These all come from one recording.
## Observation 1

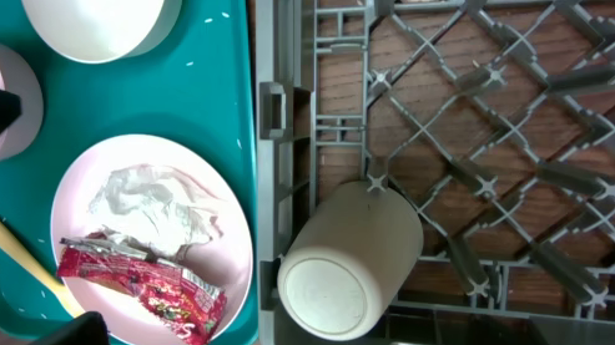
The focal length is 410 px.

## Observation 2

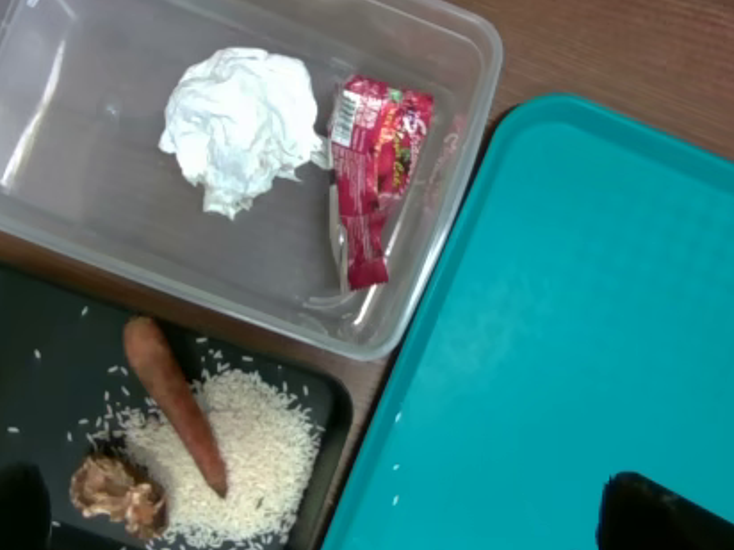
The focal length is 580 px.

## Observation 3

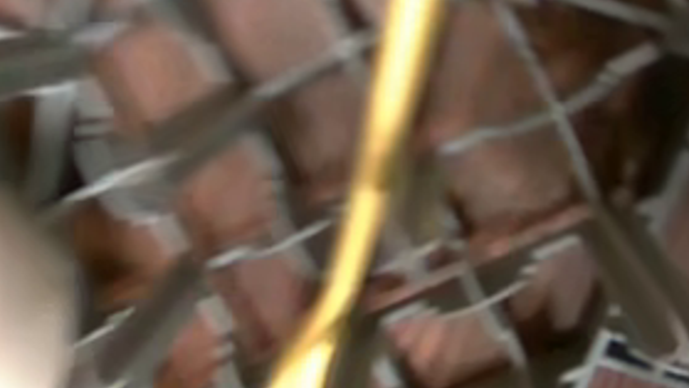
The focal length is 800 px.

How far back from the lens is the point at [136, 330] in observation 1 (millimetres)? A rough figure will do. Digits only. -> 345
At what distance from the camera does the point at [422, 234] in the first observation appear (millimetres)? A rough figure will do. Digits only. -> 268
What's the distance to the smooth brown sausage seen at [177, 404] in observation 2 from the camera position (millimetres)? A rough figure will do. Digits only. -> 353
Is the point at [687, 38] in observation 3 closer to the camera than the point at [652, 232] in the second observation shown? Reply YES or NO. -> YES.
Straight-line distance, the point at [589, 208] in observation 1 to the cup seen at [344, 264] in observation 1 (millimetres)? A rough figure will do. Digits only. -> 160
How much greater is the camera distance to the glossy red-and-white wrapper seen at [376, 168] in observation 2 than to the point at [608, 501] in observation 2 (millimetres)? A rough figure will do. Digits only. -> 279
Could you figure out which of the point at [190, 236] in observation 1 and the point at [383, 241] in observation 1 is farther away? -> point at [190, 236] in observation 1
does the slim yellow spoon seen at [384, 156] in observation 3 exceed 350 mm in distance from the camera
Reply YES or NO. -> NO.
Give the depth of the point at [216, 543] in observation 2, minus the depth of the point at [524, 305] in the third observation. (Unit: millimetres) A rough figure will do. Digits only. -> 122
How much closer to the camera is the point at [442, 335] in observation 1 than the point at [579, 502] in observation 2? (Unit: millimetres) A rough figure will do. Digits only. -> 140
